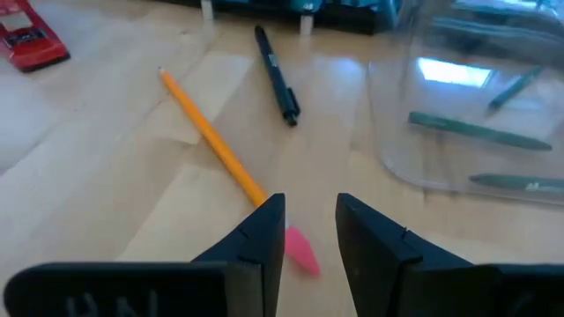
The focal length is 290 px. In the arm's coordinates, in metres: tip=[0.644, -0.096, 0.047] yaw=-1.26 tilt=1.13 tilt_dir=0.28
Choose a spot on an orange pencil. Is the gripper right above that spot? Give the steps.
Orange pencil: pixel (212, 137)
Where the gripper would land: (300, 255)
Error right in the image ≈ -0.054 m
Error up in the image ≈ 0.075 m
Image right, in the arm's axes = (cos(yaw), sin(yaw)) = (cos(-1.26), sin(-1.26)) = (0.306, -0.952)
Image up, in the arm's axes = (-sin(yaw), cos(yaw)) = (0.952, 0.306)
Move = error right × image right + error up × image up = -0.054 × (0.306, -0.952) + 0.075 × (0.952, 0.306) = (0.055, 0.074) m
New position = tip + move = (0.644, -0.096) + (0.055, 0.074) = (0.699, -0.022) m
Distance to move = √(0.055² + 0.074²) = 0.092 m
Lined up (within 0.02 m)? 0.092 ≥ 0.02, so no
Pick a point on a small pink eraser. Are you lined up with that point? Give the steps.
Small pink eraser: pixel (301, 250)
Where the gripper would land: (300, 255)
Error right in the image ≈ 0.001 m
Error up in the image ≈ 0.003 m
Image right, in the arm's axes = (cos(yaw), sin(yaw)) = (cos(-1.26), sin(-1.26)) = (0.306, -0.952)
Image up, in the arm's axes = (-sin(yaw), cos(yaw)) = (0.952, 0.306)
Move = error right × image right + error up × image up = 0.001 × (0.306, -0.952) + 0.003 × (0.952, 0.306) = (0.003, 0.000) m
New position = tip + move = (0.644, -0.096) + (0.003, 0.000) = (0.647, -0.096) m
Distance to move = √(0.003² + 0.000²) = 0.003 m
Lined up (within 0.02 m)? 0.003 < 0.02, so yes
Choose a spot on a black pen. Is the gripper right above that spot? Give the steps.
Black pen: pixel (278, 75)
Where the gripper would land: (300, 255)
Error right in the image ≈ -0.014 m
Error up in the image ≈ 0.141 m
Image right, in the arm's axes = (cos(yaw), sin(yaw)) = (cos(-1.26), sin(-1.26)) = (0.306, -0.952)
Image up, in the arm's axes = (-sin(yaw), cos(yaw)) = (0.952, 0.306)
Move = error right × image right + error up × image up = -0.014 × (0.306, -0.952) + 0.141 × (0.952, 0.306) = (0.130, 0.056) m
New position = tip + move = (0.644, -0.096) + (0.130, 0.056) = (0.774, -0.040) m
Distance to move = √(0.130² + 0.056²) = 0.142 m
Lined up (within 0.02 m)? 0.142 ≥ 0.02, so no
